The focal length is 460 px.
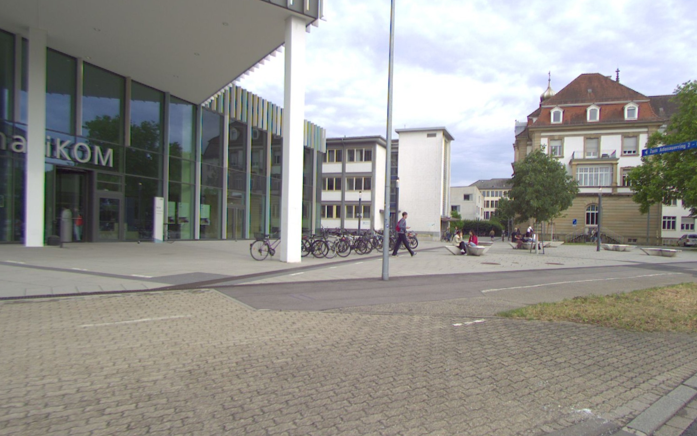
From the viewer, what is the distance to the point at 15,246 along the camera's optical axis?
1737cm

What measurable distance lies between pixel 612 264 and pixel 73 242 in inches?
935

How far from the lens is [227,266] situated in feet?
44.0

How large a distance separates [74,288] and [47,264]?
456cm

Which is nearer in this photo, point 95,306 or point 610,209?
point 95,306

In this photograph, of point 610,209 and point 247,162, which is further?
point 610,209

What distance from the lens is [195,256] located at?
16.2 metres

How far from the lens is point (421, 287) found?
10.2m

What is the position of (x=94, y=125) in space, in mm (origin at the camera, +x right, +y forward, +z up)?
(-34270, 64133, 11957)

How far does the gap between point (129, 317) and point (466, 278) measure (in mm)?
8354

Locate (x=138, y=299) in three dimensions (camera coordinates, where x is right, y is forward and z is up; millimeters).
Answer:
(-3462, 7711, -1296)

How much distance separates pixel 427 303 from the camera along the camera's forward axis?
26.8ft

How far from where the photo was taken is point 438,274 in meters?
12.7

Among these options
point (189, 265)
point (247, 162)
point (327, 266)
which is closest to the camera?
point (189, 265)

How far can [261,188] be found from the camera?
112 ft

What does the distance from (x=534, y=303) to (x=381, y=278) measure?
3805 mm

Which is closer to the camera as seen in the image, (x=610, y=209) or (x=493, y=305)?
(x=493, y=305)

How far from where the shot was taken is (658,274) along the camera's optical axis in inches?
594

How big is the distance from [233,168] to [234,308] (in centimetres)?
2487

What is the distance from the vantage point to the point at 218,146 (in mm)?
30060

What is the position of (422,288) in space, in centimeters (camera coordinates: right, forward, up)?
(165, 1007, -152)

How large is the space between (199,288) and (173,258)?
6.84 meters

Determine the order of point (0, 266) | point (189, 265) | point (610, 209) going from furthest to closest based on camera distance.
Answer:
point (610, 209), point (189, 265), point (0, 266)
